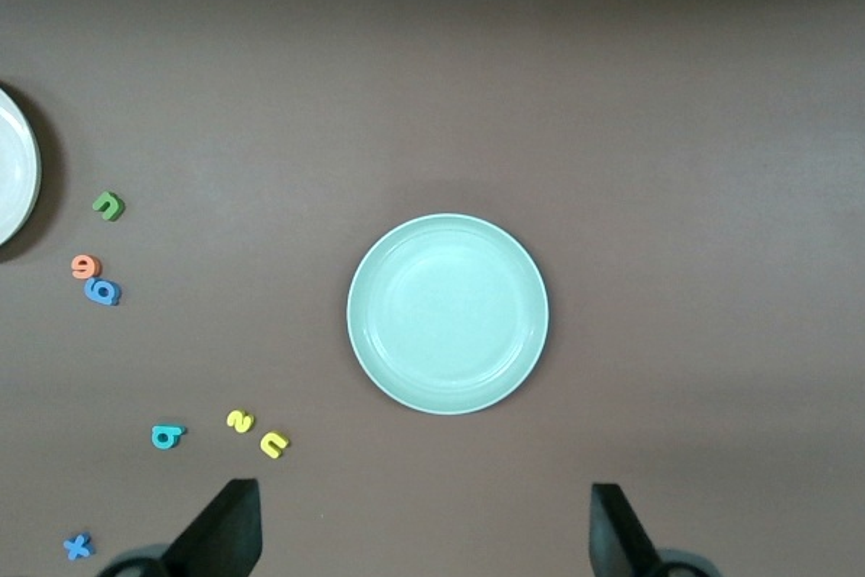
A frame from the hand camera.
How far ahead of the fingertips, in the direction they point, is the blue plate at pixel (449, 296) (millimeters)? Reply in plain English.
413 mm in the pointing direction.

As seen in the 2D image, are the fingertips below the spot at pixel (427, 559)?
No.

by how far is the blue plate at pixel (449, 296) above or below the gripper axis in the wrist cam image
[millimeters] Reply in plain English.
Offset is 6 mm up.

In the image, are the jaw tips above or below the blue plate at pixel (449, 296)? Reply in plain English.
The jaw tips appear below the blue plate at pixel (449, 296) in the image.

